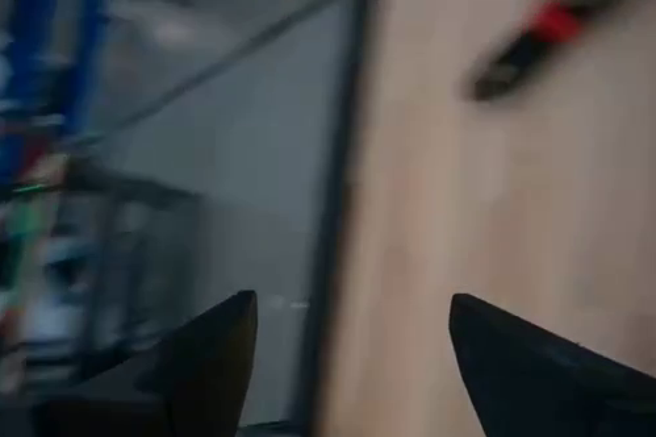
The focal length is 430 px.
- Figure out whether the red strap located at 555,25 lies left or right of the hand.
= right
- how far till the fingertips are even with the red strap located at 555,25
Report lengths in millimetres. Leave out the unit.
= 206
